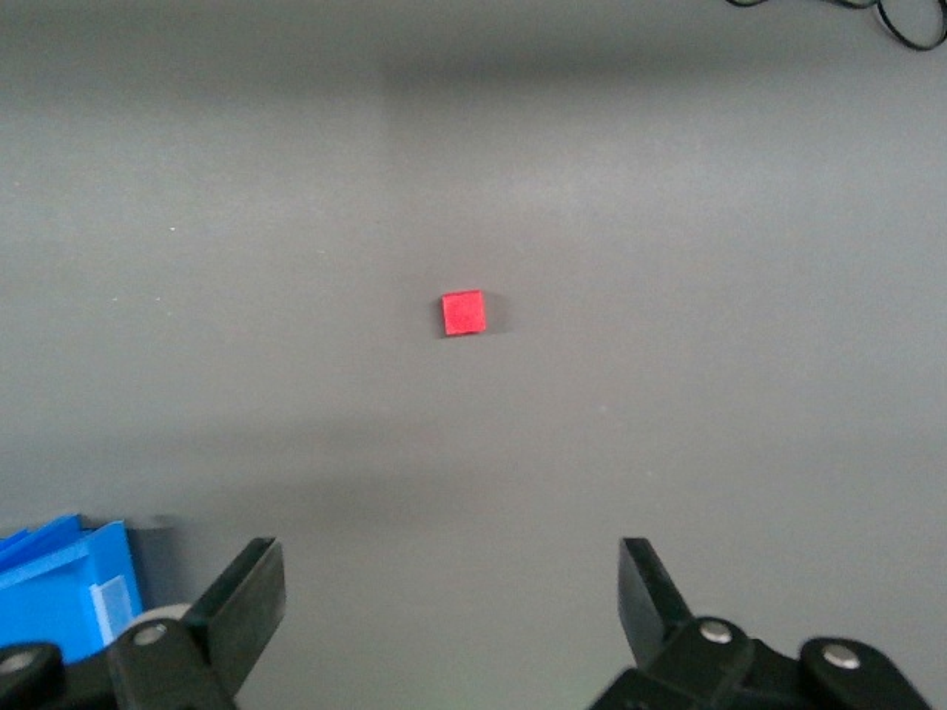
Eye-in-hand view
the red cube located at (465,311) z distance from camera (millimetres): 536
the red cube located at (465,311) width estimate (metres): 0.04
